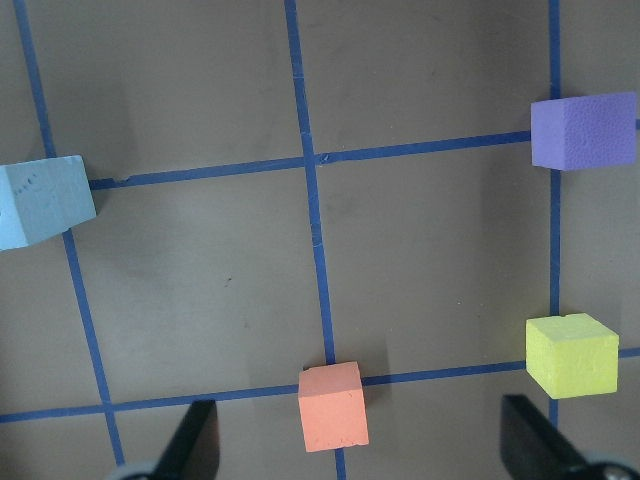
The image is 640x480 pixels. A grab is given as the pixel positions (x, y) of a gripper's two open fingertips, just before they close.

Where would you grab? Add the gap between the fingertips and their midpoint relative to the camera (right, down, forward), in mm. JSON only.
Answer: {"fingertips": [[292, 408], [373, 398]], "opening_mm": 82, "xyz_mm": [11, 165, 468]}

